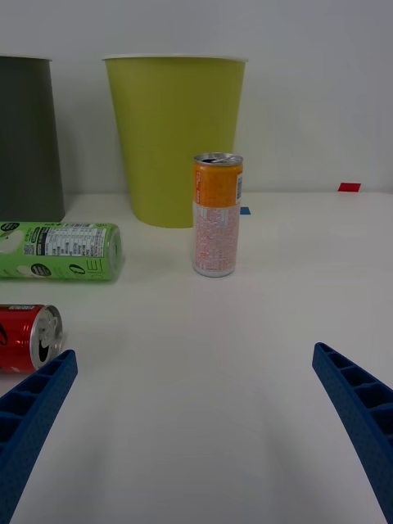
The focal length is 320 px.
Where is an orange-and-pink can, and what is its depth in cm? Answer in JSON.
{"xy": [217, 184], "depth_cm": 32.3}
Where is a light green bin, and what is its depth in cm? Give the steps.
Position in the image: (160, 115)
Edges: (175, 55), (175, 227)
Apparent size = 227 - 55 = 172 px
True size ≈ 22.8 cm
Depth = focal length * true size / apparent size = 320 * 22.8 / 172 = 42.4 cm
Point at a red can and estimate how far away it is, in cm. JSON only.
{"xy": [24, 339], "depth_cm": 23.2}
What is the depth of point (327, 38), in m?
0.533
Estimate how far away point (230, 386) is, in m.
0.250
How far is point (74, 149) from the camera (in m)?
0.607
